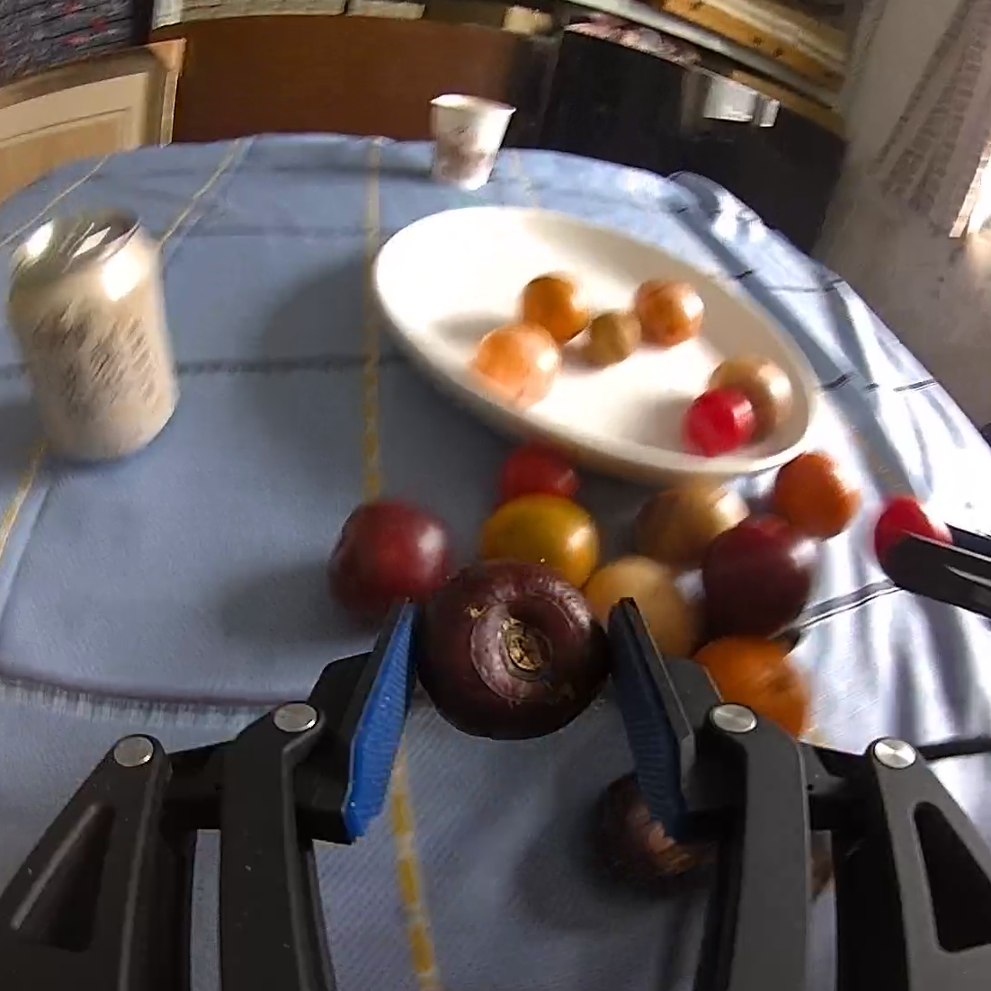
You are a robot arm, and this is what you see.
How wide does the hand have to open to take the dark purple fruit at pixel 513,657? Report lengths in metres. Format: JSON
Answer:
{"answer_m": 0.038}
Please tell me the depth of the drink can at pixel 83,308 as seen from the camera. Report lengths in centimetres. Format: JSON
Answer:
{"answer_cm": 13.7}
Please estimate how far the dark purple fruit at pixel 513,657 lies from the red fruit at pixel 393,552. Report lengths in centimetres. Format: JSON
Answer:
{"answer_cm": 6.0}
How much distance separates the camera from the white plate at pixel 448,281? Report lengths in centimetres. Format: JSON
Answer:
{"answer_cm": 30.8}
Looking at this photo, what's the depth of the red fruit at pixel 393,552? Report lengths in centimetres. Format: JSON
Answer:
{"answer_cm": 15.7}
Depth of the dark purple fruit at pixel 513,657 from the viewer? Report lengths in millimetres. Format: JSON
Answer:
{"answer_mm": 111}
